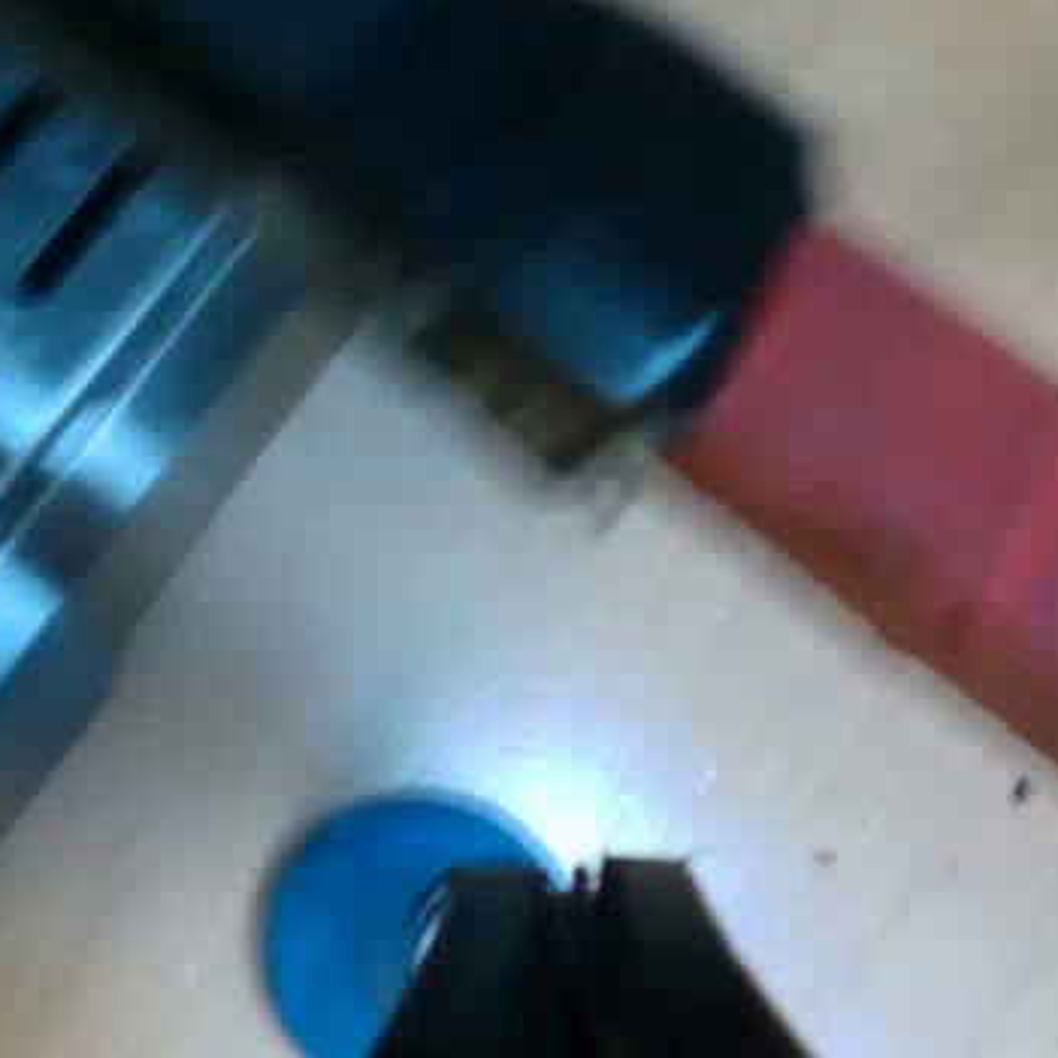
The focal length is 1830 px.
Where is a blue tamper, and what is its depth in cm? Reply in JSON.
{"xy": [343, 932], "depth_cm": 27.9}
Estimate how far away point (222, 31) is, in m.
0.112
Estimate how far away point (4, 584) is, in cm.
24.3
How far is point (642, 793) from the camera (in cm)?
31.2
